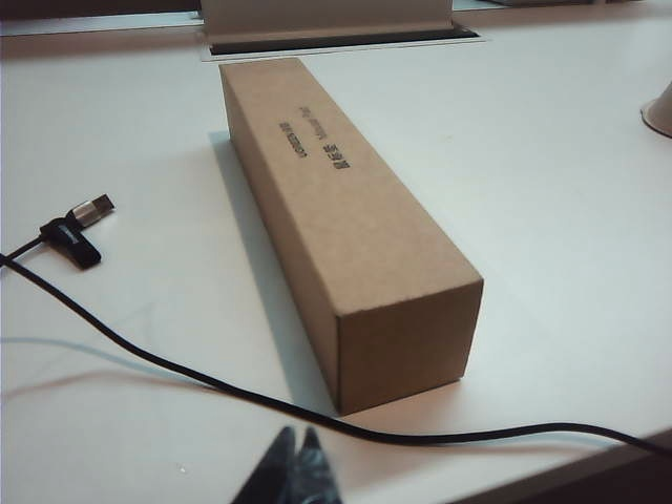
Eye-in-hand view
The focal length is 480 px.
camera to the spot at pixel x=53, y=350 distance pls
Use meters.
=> 0.25 m
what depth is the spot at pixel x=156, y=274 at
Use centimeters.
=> 29 cm
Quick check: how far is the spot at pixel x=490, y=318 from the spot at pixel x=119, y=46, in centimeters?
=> 58 cm
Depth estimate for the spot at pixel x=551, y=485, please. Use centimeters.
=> 21 cm
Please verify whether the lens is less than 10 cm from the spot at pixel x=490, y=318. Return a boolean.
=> false
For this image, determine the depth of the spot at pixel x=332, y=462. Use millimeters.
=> 205 mm
